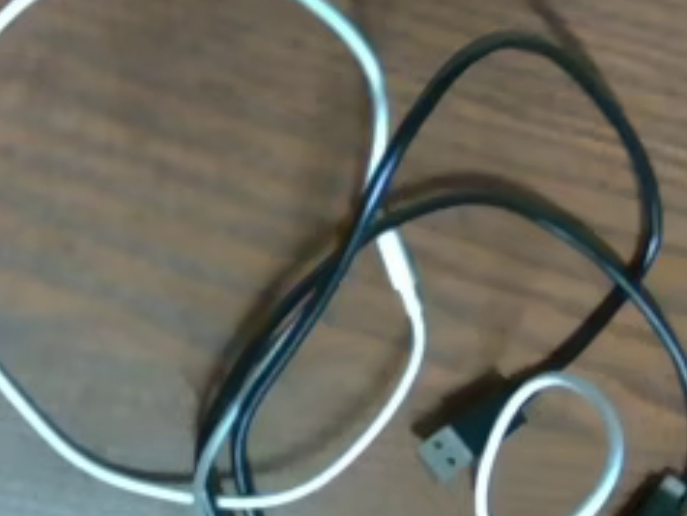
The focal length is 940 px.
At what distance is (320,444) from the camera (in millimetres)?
277

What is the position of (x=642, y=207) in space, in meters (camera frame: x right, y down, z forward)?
(0.089, -0.015, 0.302)

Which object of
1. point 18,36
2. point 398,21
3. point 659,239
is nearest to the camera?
point 18,36

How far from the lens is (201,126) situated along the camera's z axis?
26.5 cm

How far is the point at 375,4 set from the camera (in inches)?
10.92

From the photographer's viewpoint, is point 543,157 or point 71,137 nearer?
point 71,137

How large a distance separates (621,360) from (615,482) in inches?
1.51

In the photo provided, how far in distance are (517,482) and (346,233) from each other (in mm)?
95

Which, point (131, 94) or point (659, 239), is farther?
point (659, 239)

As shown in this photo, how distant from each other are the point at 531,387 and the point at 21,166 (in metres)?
0.15

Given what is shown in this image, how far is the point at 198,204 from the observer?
26.5 cm

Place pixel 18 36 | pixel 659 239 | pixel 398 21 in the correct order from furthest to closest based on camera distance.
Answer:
pixel 659 239
pixel 398 21
pixel 18 36

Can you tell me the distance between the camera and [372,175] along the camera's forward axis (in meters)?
0.27

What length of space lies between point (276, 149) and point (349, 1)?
46 mm

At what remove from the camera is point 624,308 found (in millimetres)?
301

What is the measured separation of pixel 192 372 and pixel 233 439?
22 millimetres

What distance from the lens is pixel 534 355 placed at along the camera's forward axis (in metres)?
0.29

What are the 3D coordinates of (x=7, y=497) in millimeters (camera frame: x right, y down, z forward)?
(-95, 67, 253)

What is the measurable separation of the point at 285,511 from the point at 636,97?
16.3 cm

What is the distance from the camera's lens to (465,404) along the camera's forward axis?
289 millimetres

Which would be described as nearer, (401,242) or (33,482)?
(33,482)

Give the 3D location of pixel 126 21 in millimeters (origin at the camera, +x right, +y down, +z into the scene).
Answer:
(-60, -64, 259)

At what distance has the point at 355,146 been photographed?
277 millimetres
